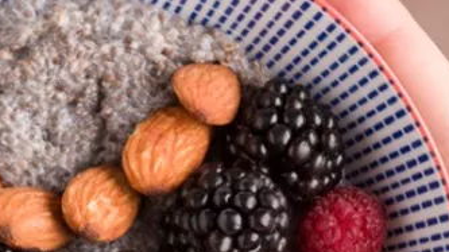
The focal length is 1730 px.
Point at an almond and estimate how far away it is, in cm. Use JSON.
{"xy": [165, 151], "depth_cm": 32.4}
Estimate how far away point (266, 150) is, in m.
0.32
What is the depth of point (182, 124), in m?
0.33
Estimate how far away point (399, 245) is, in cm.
33.0
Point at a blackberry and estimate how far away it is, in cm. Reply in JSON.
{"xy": [227, 229], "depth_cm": 31.5}
